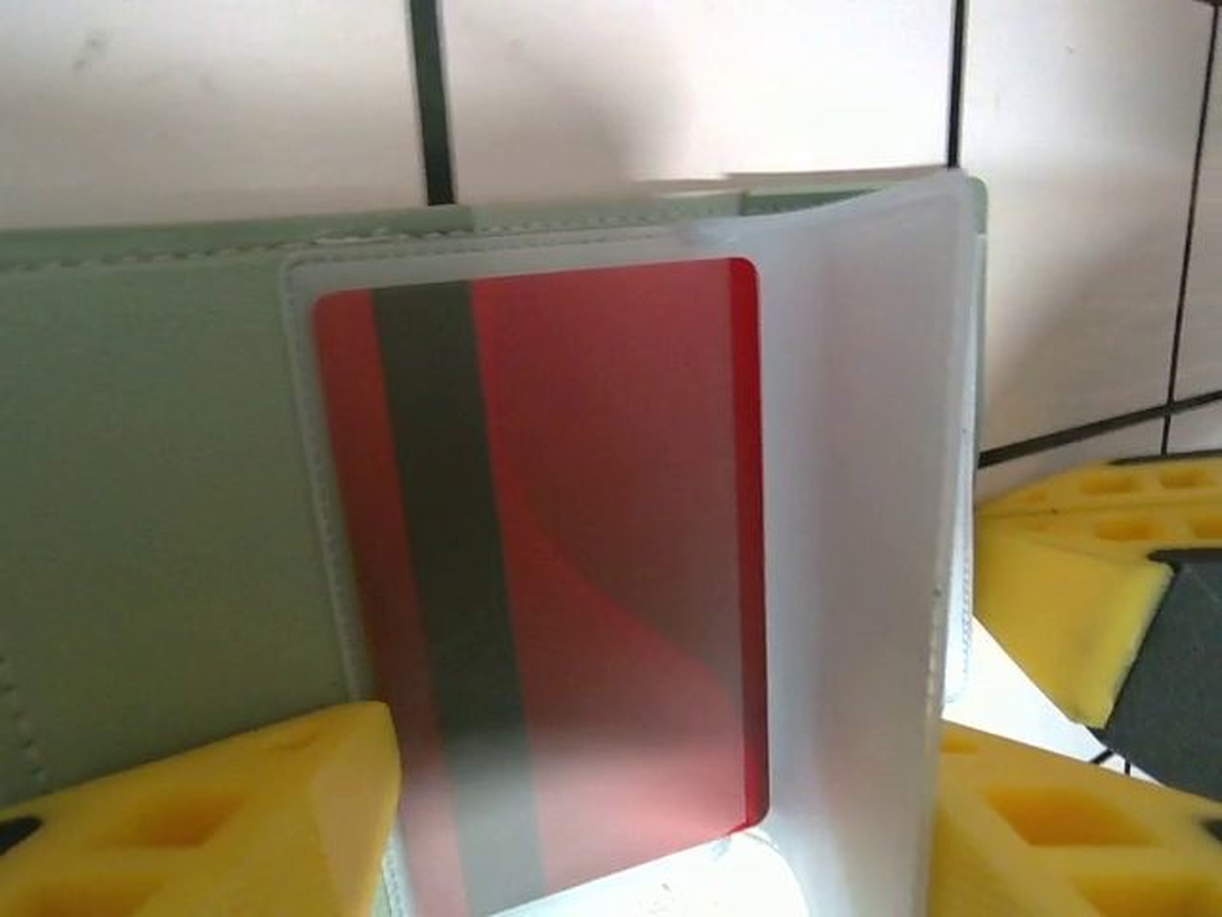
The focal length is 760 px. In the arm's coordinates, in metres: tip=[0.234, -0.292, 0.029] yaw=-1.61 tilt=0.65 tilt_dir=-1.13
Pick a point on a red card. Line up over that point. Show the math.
Red card: at (573, 554)
Going straight down, the gripper lands at: (585, 712)
Error right in the image ≈ -0.002 m
Error up in the image ≈ 0.023 m
Image right, in the arm's axes = (cos(yaw), sin(yaw)) = (cos(-1.61), sin(-1.61)) = (-0.039, -0.999)
Image up, in the arm's axes = (-sin(yaw), cos(yaw)) = (0.999, -0.039)
Move = error right * image right + error up * image up = -0.002 * (-0.039, -0.999) + 0.023 * (0.999, -0.039) = (0.023, 0.001) m
Target = tip + move = (0.234, -0.292) + (0.023, 0.001) = (0.257, -0.291) m
Distance to move = sqrt(0.023^2 + 0.001^2) = 0.023 m
Lined up before the move (within 0.02 m)? 0.023 >= 0.02, so no
